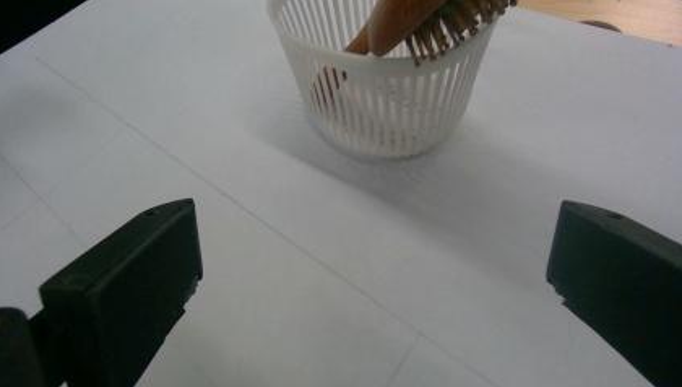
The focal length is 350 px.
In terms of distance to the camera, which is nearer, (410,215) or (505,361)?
(505,361)

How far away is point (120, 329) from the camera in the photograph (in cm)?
6.1

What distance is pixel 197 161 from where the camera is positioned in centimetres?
28.8

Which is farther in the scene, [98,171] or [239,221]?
[98,171]

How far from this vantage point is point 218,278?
23.2 cm

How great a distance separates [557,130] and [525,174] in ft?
0.16

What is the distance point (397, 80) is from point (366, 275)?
0.12 m

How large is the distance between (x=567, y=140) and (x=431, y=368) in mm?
184

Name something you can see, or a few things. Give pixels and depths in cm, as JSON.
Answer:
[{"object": "brown wooden hairbrush", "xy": [408, 18], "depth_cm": 16.4}, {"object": "white slatted basket", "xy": [387, 88], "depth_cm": 19.5}]

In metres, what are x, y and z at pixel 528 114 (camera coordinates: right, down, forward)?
(0.142, -0.060, 0.266)

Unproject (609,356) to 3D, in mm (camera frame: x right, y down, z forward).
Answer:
(138, 84, 181)

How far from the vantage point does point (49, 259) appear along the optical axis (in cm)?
25.8

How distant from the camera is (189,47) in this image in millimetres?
371

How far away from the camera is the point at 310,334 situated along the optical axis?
207 millimetres

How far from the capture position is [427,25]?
168 mm

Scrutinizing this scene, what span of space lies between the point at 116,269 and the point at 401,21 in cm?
15.7

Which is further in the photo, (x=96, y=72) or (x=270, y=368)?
(x=96, y=72)

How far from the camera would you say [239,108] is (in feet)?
1.03
